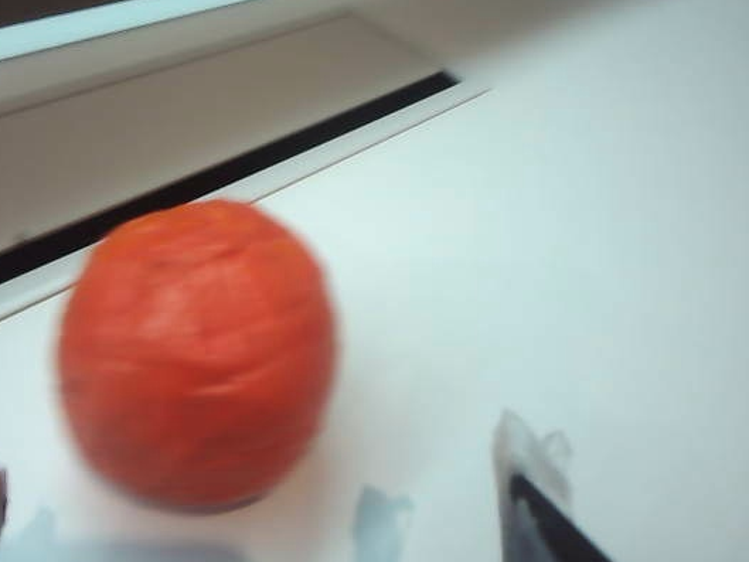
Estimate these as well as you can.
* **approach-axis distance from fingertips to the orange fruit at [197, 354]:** 4.0 cm
